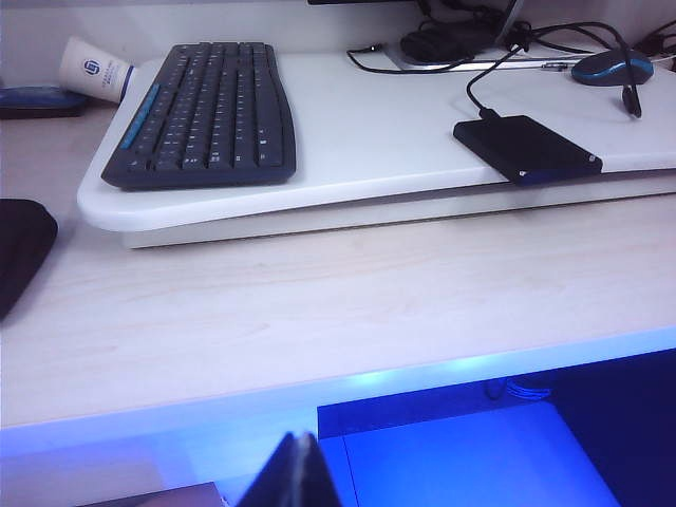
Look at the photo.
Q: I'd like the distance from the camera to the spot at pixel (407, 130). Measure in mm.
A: 487 millimetres
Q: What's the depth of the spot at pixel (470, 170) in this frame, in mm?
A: 416 millimetres
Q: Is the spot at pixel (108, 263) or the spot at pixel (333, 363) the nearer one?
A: the spot at pixel (333, 363)
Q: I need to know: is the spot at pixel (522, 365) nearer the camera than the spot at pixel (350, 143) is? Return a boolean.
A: true
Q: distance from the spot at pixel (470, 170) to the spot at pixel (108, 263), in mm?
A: 314 millimetres
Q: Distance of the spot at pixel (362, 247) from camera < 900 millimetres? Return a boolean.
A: true
